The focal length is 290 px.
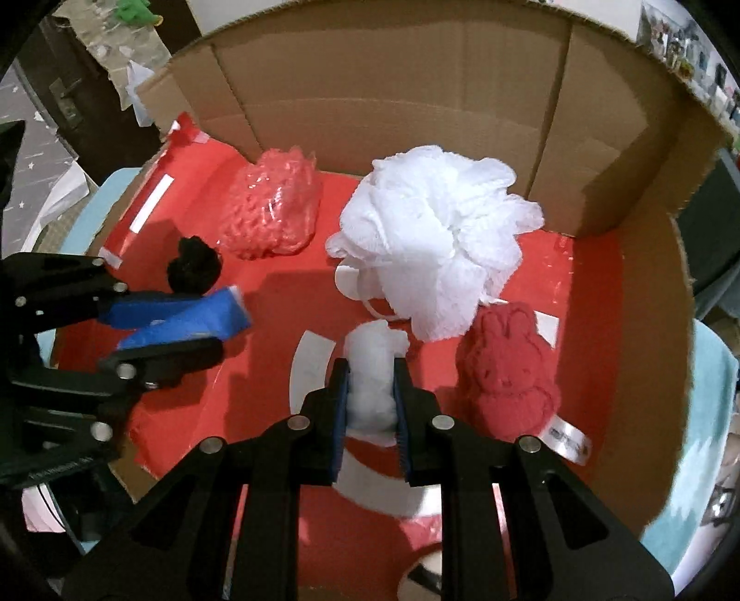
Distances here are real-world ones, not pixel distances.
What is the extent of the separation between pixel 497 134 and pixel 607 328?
121mm

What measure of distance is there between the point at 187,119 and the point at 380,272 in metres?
0.23

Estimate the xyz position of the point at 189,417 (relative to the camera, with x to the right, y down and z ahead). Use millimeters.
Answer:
(-113, 78, 143)

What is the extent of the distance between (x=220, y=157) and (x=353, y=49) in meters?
0.16

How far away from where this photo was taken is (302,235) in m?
0.17

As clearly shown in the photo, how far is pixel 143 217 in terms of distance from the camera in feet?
0.60

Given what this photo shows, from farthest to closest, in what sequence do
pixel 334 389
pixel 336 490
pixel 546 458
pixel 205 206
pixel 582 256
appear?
pixel 205 206, pixel 582 256, pixel 336 490, pixel 334 389, pixel 546 458

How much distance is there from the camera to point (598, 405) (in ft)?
0.32

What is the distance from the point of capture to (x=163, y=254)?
18.7 centimetres

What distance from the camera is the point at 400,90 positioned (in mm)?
124

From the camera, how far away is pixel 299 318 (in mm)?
161

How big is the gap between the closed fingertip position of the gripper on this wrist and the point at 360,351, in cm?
2.3

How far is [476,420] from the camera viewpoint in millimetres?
109

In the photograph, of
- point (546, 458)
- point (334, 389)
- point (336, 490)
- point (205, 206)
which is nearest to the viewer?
point (546, 458)

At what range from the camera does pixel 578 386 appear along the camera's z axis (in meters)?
0.11

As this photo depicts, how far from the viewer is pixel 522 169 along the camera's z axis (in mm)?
134

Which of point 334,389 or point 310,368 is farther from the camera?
point 310,368

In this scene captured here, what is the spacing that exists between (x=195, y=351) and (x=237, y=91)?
18.3cm

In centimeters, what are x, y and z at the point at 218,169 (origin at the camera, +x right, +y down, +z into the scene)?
(-13.3, -11.1, 21.2)

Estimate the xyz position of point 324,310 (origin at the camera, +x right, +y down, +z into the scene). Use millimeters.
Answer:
(-24, 9, 161)

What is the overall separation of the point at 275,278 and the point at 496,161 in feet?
0.47

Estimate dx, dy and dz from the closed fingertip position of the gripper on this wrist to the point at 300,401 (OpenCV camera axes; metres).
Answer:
(-0.037, 0.019, 0.011)

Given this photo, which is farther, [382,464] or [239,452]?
[382,464]

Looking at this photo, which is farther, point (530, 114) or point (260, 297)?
point (260, 297)

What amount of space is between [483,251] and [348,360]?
72 millimetres

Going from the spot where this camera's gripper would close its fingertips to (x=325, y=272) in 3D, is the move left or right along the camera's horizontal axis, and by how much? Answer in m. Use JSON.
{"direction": "left", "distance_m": 0.026}

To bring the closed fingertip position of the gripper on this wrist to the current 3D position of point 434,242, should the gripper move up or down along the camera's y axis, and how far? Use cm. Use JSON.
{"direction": "up", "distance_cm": 5.7}
